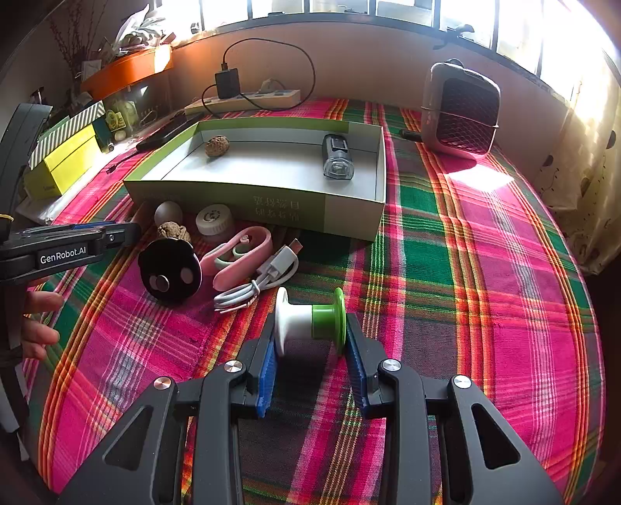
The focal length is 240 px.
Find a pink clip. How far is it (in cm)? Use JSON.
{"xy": [231, 276], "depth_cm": 13.4}
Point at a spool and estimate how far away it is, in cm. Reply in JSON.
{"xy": [296, 321], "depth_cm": 9.9}
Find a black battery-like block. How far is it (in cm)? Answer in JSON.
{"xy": [227, 79], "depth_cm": 36.6}
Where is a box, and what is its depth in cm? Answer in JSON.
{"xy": [270, 178], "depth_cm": 21.7}
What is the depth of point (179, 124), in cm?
34.6
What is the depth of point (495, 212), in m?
0.193
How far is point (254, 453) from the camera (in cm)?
8.4
